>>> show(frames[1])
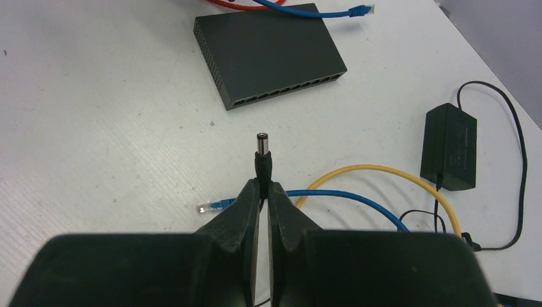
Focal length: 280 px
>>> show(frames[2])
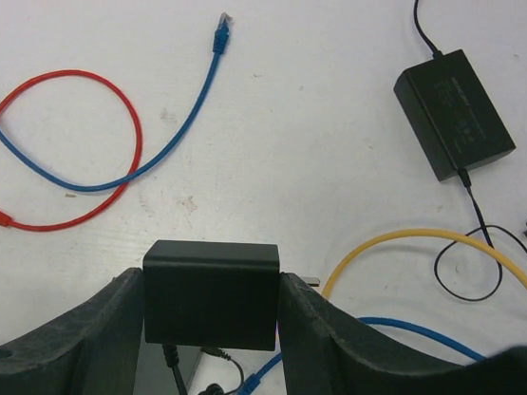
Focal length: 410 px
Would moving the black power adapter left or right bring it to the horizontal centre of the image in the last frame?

Left.

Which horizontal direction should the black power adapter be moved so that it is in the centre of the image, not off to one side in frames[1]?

Left.

